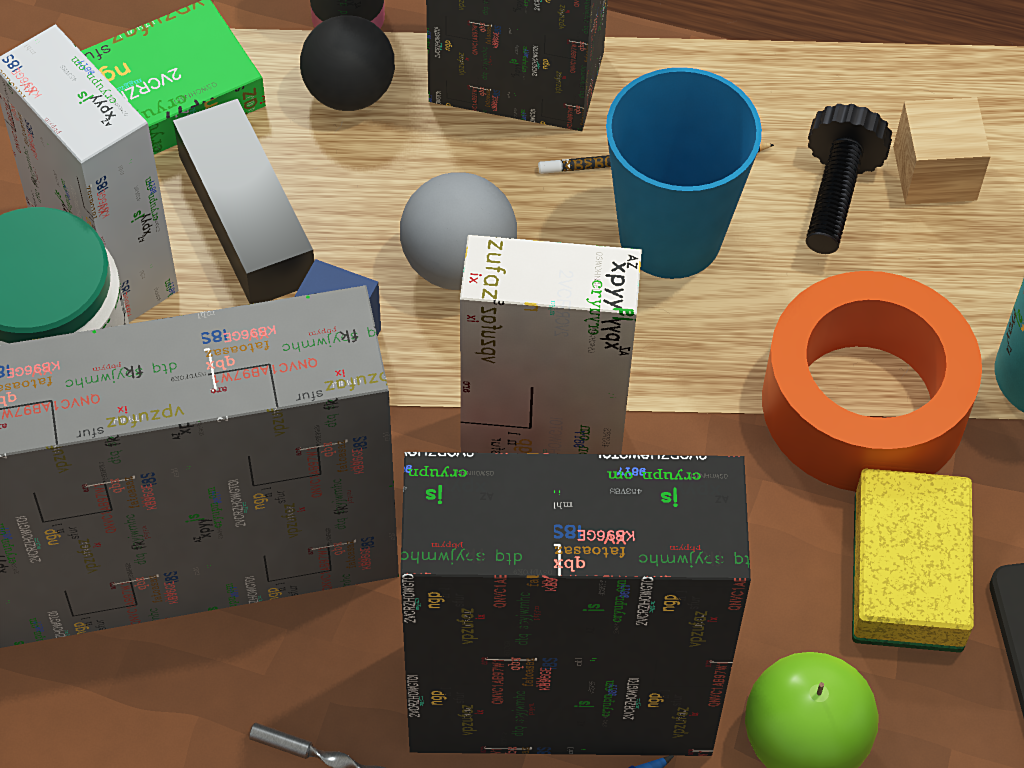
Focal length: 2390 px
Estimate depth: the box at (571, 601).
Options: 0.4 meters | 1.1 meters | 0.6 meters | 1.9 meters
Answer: 1.1 meters
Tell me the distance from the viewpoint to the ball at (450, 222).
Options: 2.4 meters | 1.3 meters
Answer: 1.3 meters
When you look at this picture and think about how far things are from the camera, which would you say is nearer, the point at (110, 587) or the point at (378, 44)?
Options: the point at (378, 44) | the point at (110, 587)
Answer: the point at (110, 587)
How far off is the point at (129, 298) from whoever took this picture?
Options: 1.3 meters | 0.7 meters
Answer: 1.3 meters
